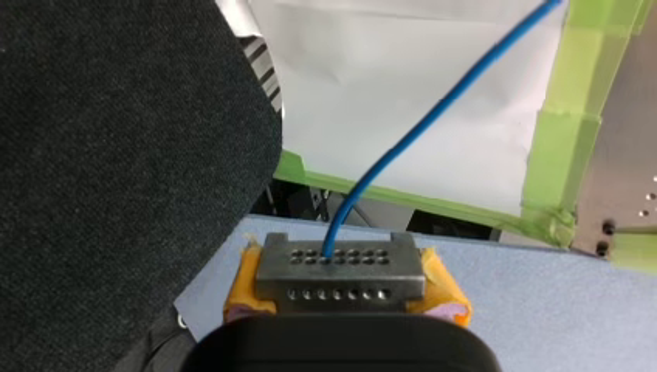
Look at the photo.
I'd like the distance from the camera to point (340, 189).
Approx. 21.6 in
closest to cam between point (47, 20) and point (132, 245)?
Point (47, 20)
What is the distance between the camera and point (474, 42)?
Approx. 13.5 in
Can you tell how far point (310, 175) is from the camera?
Approx. 21.9 in
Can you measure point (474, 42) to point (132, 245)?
Approx. 12.7 in
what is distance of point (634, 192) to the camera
Approx. 14.5 in
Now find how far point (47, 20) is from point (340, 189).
Approx. 12.7 in
